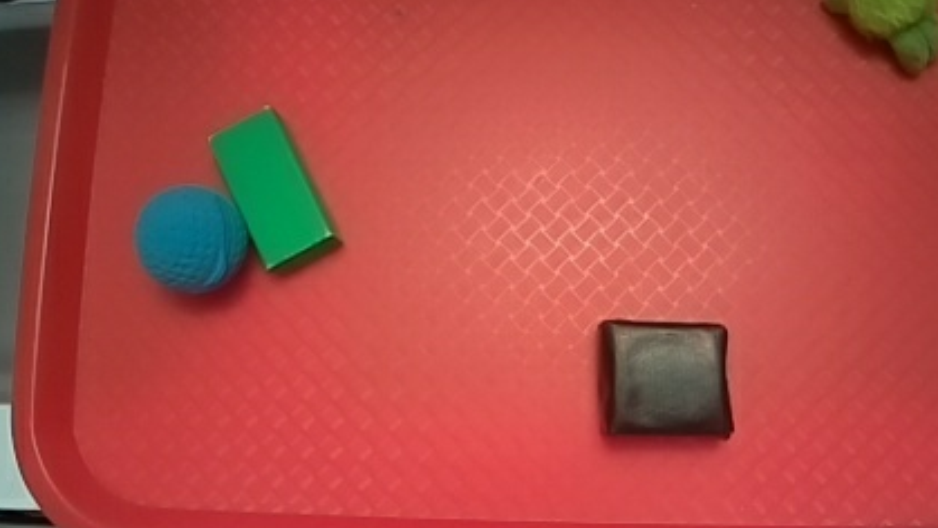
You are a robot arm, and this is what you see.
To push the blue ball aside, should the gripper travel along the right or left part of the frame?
left
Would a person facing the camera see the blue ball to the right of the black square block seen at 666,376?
yes
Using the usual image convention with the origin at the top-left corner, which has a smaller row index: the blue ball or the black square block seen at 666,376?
the blue ball
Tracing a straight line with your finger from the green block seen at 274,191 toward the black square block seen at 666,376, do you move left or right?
right
